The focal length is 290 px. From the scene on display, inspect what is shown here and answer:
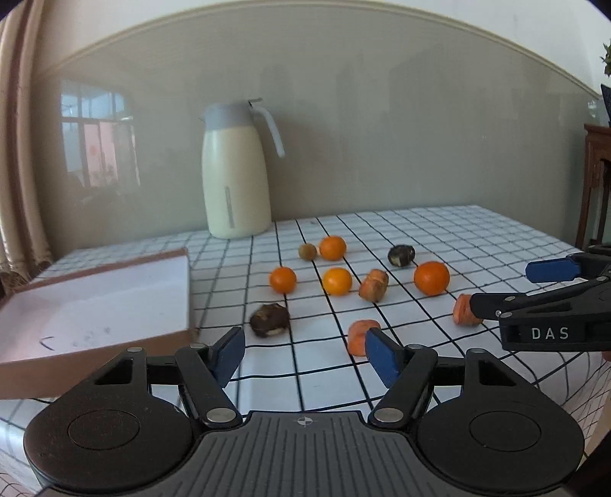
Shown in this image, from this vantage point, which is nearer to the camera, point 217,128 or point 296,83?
point 217,128

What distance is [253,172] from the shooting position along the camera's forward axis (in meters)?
0.526

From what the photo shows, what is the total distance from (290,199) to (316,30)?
1.438ft

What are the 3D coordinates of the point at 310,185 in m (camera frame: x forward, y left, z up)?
(0.653, -0.013, 0.183)

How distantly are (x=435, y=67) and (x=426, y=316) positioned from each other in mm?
690

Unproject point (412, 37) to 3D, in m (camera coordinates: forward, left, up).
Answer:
(0.535, -0.283, 0.598)

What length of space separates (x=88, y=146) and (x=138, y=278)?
0.483 m

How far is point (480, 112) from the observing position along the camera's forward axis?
2.062ft

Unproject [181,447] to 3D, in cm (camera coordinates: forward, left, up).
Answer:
(4.7, 2.6, -3.9)

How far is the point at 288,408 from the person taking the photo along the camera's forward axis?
0.186 metres

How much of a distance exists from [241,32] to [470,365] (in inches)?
29.14

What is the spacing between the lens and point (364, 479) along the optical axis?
4.1 centimetres

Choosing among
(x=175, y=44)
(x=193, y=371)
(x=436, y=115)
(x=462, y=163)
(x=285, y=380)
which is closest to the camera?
(x=193, y=371)

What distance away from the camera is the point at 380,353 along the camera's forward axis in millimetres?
118

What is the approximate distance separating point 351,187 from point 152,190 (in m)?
0.485

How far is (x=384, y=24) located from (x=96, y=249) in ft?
3.064

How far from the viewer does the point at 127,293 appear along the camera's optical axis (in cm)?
35.1

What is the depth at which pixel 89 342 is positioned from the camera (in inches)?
9.66

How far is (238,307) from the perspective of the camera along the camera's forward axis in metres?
0.322

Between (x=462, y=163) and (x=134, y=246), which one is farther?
(x=462, y=163)

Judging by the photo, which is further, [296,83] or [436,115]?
[436,115]

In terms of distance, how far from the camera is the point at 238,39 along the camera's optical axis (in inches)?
19.76

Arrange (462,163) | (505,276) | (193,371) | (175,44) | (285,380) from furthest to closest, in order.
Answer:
(462,163) > (175,44) > (505,276) > (285,380) > (193,371)
